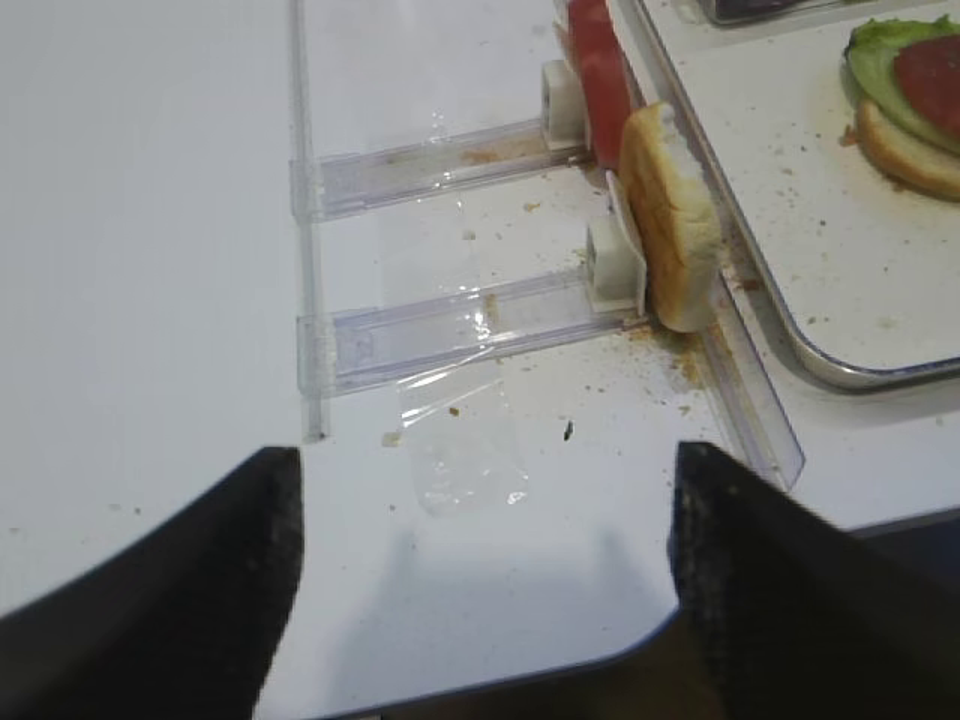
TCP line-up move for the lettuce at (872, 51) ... 7.5 inches to the right, 2.5 inches up.
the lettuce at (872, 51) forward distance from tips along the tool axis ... 10.9 inches.
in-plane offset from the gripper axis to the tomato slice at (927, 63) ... 8.1 inches to the right, 2.3 inches up.
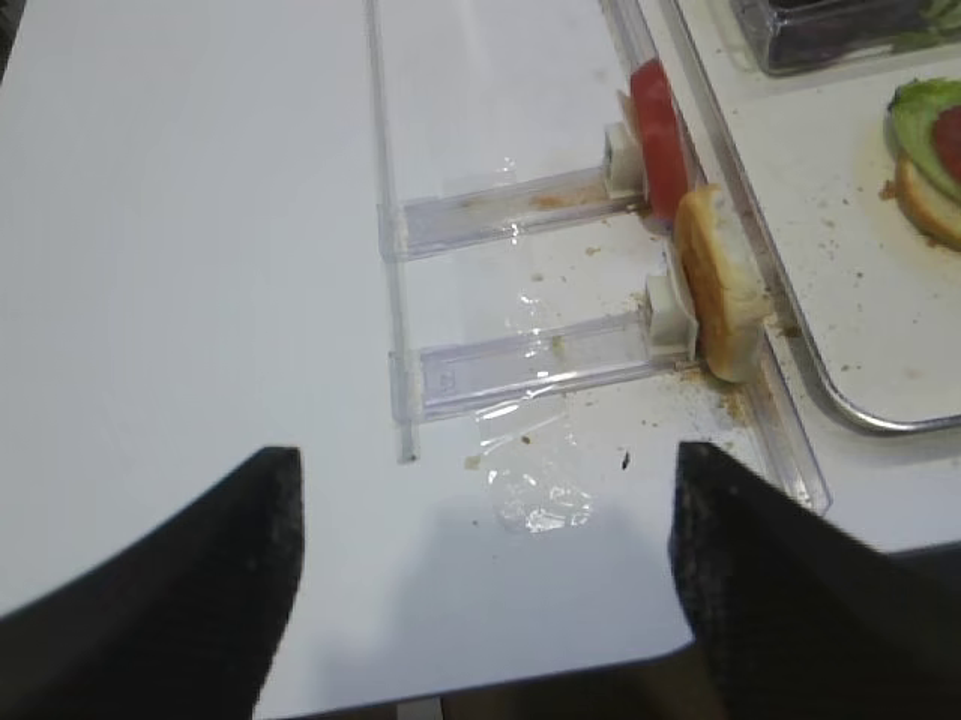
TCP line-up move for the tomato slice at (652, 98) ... 3.4 inches to the right, 1.6 inches up.
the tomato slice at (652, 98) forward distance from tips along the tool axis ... 10.8 inches.
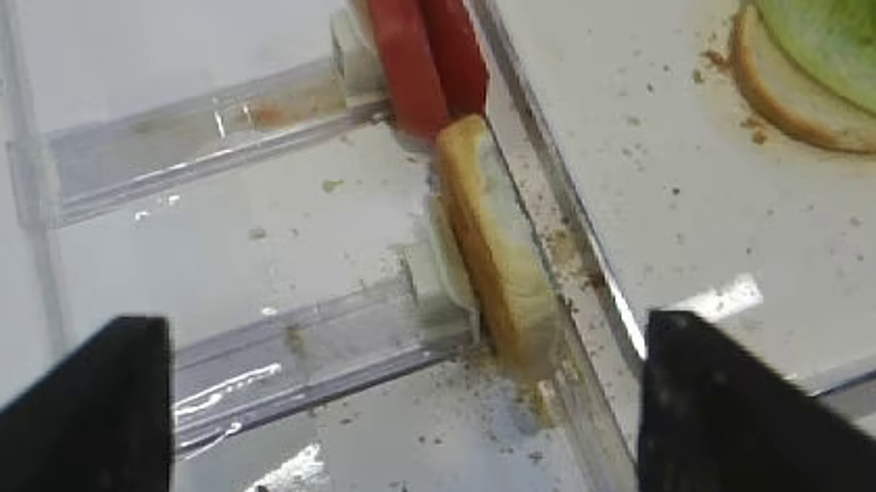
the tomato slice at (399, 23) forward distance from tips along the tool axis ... 9.6 inches.
